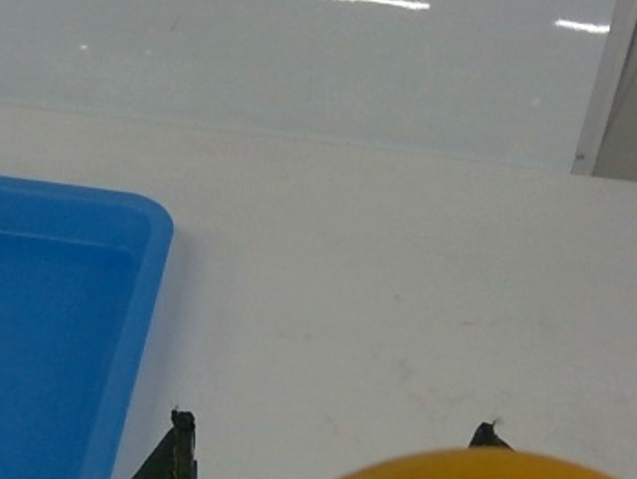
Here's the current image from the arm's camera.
Check if the spot at pixel 491,415 is closer to camera than the spot at pixel 535,304.
(A) Yes
(B) No
=> A
Estimate how far from the lens the spot at pixel 457,313 is.
(A) 0.485 m
(B) 0.698 m
=> A
i need the depth for the spot at pixel 623,46
(A) 1.397 m
(B) 0.645 m
=> B
Does the spot at pixel 510,463 or the spot at pixel 462,92 sit farther from the camera?
(A) the spot at pixel 510,463
(B) the spot at pixel 462,92
=> B
please estimate depth for the spot at pixel 15,434
(A) 0.348 m
(B) 0.665 m
=> A
